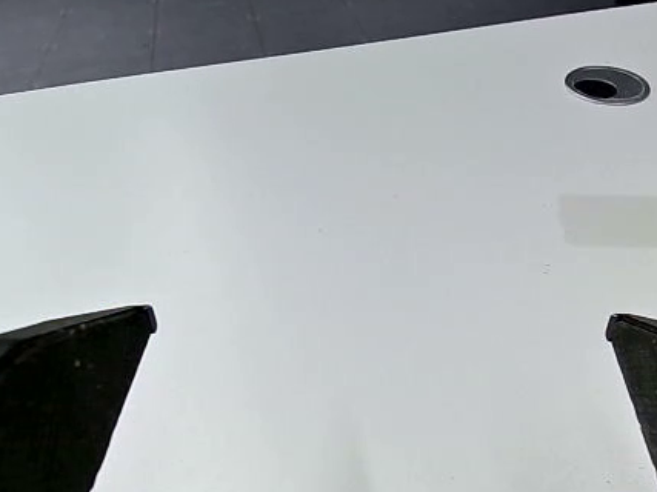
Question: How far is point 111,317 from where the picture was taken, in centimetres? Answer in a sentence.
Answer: The camera sees point 111,317 at a depth of 9 centimetres.

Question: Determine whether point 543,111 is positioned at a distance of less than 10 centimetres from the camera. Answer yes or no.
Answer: No

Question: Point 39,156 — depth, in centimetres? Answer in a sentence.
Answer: The range from the camera to point 39,156 is 34 centimetres.

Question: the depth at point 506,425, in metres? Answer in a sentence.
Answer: The range from the camera to point 506,425 is 0.17 metres.

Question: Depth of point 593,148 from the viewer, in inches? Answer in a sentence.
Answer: Relative to the camera, point 593,148 sits at a depth of 11 inches.

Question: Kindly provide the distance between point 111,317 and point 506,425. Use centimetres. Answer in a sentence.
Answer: Going straight from point 111,317 to point 506,425 covers 14 centimetres.

